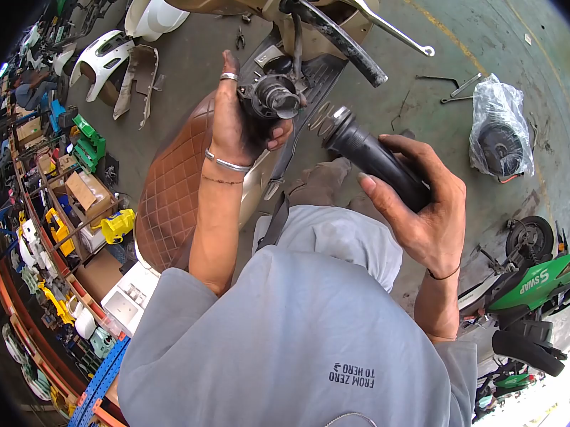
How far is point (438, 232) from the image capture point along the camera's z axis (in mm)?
148

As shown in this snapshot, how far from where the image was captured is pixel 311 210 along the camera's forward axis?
0.501 meters

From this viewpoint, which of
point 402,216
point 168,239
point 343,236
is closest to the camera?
point 402,216

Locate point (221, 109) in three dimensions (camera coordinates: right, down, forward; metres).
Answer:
(-0.067, -0.108, 0.202)

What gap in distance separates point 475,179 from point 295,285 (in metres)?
1.376

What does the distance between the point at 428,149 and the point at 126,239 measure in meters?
2.620

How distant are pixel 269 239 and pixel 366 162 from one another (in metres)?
0.299

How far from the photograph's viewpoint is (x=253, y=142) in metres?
0.256

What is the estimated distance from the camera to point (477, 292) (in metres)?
0.920

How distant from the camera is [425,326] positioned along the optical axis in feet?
0.883

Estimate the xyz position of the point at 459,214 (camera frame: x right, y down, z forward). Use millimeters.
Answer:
(142, -1, 137)

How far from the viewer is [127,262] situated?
2192 millimetres

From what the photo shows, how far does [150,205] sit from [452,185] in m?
0.790

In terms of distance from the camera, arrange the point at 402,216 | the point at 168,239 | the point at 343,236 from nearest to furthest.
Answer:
the point at 402,216, the point at 343,236, the point at 168,239

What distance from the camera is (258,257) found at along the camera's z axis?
1.023 ft

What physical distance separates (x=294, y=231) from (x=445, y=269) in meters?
0.304

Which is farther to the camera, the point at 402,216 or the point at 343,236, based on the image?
the point at 343,236

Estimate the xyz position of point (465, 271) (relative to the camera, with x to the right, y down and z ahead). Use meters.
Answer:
(1.464, 0.464, 1.281)

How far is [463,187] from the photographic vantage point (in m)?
0.145

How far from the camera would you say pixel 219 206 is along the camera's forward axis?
0.918 feet

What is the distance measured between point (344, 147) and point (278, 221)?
11.79 inches

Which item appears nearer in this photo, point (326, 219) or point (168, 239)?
point (326, 219)
